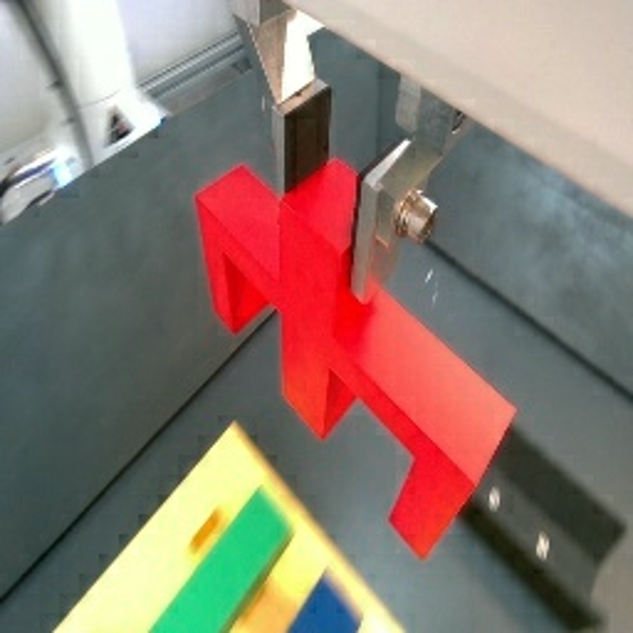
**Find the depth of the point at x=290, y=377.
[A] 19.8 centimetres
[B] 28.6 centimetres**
A

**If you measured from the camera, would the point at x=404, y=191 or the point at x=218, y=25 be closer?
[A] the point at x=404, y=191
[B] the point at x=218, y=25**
A

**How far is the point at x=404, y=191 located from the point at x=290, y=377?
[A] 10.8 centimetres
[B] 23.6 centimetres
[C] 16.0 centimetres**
A

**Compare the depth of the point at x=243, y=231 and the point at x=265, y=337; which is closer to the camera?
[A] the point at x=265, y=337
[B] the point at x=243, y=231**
B

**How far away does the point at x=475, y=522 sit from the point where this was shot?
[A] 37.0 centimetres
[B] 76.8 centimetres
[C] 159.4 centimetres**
A

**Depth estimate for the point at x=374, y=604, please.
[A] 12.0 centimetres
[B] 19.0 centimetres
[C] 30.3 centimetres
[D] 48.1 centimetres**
C

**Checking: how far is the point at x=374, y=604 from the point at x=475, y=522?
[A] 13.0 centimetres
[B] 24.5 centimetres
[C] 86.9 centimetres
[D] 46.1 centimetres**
A

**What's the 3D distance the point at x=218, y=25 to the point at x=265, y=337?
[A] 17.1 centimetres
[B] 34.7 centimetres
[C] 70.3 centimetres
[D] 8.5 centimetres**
C

